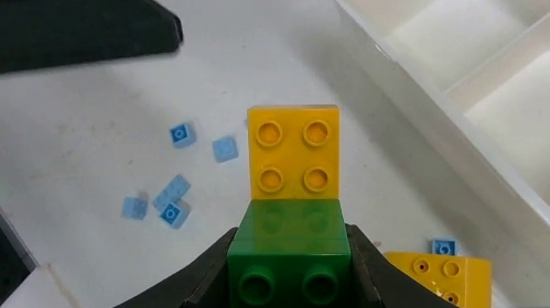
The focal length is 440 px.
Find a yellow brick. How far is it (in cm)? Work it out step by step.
Location: (294, 141)
Endpoints: (293, 107), (293, 198)
Size in pixels = 198 - 107 = 91 px
Actual size: about 3.1 cm
Distance = focal length * actual size / size in pixels = 440 * 3.1 / 91 = 15.0 cm
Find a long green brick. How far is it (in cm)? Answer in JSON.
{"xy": [290, 249], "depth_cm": 11.0}
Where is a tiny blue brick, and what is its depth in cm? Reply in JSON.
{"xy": [224, 146], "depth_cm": 34.8}
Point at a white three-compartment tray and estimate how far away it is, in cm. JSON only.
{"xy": [505, 28], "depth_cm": 32.8}
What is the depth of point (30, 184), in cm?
39.0
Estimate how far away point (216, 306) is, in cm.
9.7
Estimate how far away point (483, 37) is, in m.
0.330
